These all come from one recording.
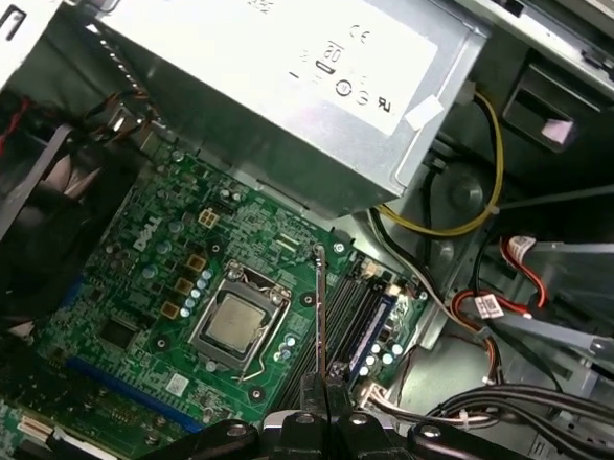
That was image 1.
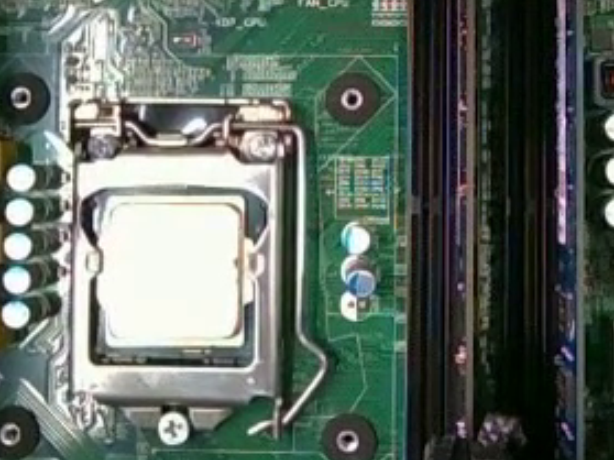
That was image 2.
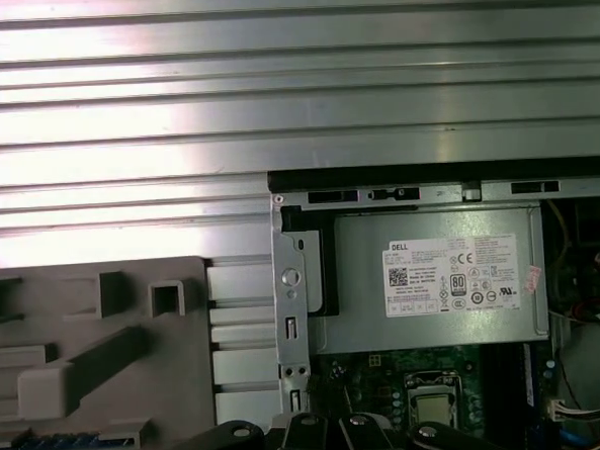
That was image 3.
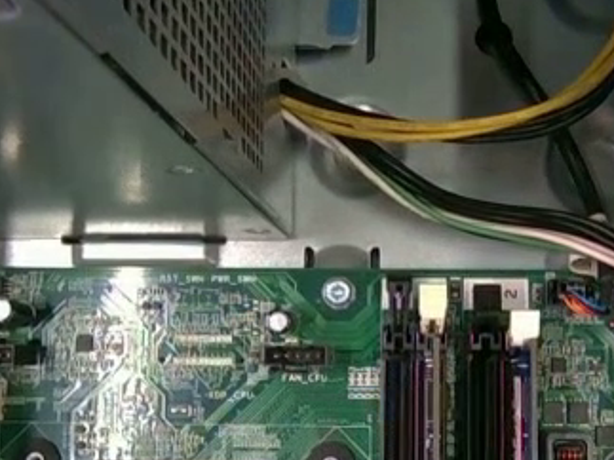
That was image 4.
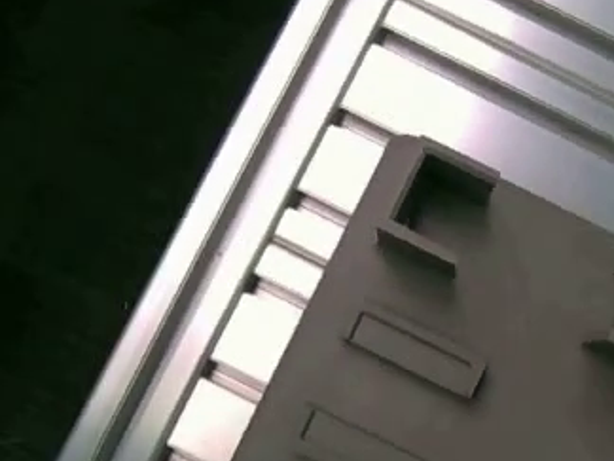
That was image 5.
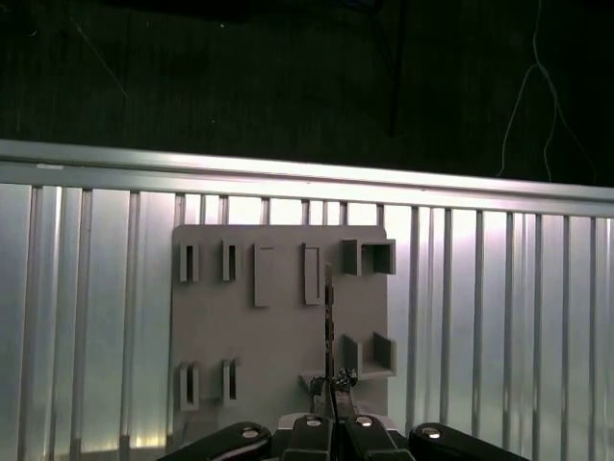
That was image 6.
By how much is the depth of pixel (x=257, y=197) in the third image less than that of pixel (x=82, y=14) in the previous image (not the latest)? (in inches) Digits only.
34.0

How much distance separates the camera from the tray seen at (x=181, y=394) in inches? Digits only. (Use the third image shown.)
14.3

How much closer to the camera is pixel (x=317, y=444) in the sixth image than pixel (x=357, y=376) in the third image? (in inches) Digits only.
10.3

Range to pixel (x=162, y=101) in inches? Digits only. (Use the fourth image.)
4.1

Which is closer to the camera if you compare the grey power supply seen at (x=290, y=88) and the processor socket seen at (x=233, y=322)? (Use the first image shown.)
grey power supply

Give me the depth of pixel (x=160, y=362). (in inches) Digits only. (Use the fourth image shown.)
7.7

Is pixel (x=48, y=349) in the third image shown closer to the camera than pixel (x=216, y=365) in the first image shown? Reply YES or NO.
NO

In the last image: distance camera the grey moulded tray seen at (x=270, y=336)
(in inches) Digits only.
14.1

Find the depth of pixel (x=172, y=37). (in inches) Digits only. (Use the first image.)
6.0

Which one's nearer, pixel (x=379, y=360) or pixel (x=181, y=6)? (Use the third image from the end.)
pixel (x=181, y=6)

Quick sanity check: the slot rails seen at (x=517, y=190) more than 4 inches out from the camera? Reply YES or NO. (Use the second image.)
YES

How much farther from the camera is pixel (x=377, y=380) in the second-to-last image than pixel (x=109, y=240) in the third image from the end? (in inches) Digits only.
3.6

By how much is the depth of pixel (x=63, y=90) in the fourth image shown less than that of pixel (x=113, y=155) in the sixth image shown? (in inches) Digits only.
9.5

